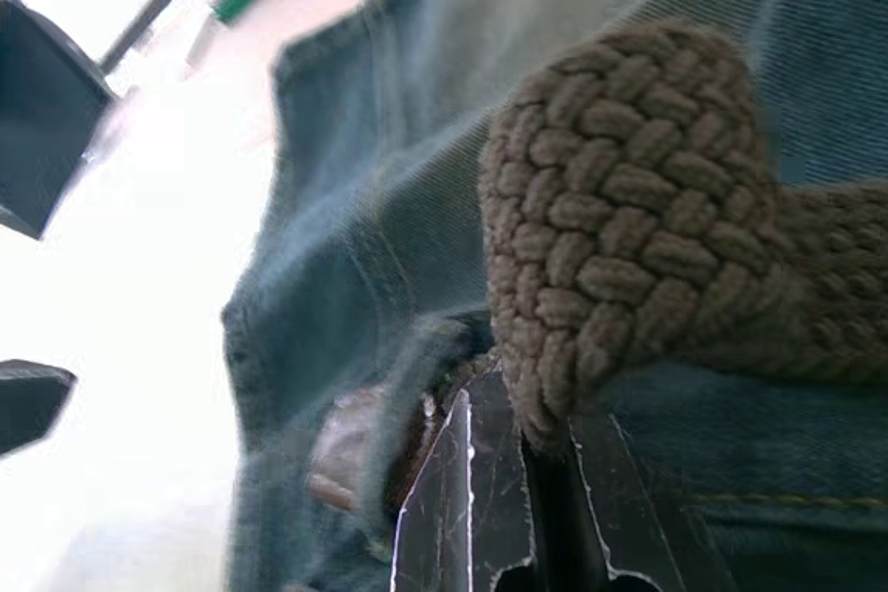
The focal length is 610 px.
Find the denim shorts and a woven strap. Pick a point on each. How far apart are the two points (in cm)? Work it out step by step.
Denim shorts: pixel (835, 494), depth ≈ 8.8 cm
Woven strap: pixel (646, 241), depth ≈ 6.2 cm
Gap in the image plane ≈ 4.8 cm
Depth gap = 8.8 - 6.2 = 2.6 cm
Total distance = sqrt(gap in the image plane^2 + depth gap^2) = sqrt(4.8^2 + 2.6^2) = 5.5 cm
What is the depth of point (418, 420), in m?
0.121
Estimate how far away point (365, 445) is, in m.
0.125
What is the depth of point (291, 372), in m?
0.200
